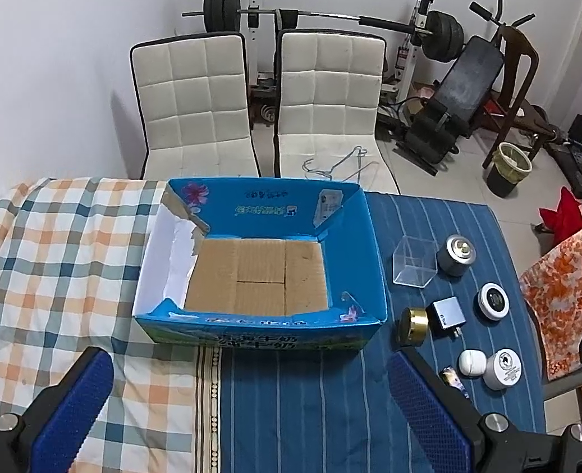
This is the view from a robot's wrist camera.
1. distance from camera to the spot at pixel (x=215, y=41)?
around 1004 mm
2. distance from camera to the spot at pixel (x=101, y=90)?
around 1034 mm
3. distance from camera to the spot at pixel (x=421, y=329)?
around 496 mm
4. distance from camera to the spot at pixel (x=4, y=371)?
around 416 mm
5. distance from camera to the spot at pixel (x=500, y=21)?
around 1628 mm
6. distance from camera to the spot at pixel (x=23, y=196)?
around 618 mm
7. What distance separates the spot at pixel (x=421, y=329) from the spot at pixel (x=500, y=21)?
around 2277 mm
